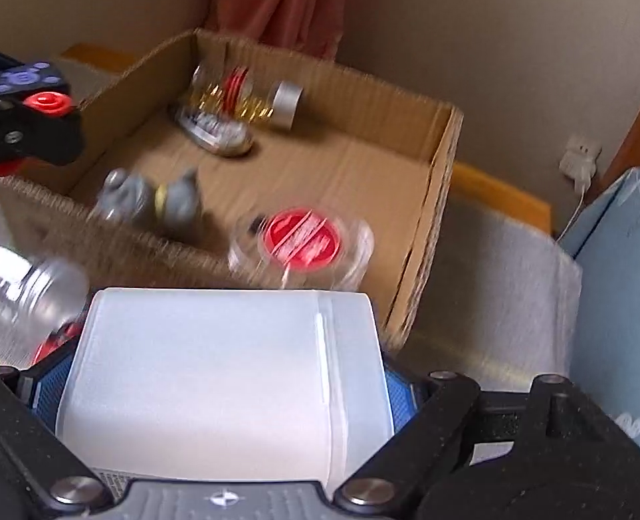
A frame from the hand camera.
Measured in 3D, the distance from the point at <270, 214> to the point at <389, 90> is 150 millimeters.
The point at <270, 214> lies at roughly 347 millimeters from the camera.
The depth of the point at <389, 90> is 392 millimeters.
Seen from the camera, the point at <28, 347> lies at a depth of 256 millimeters.
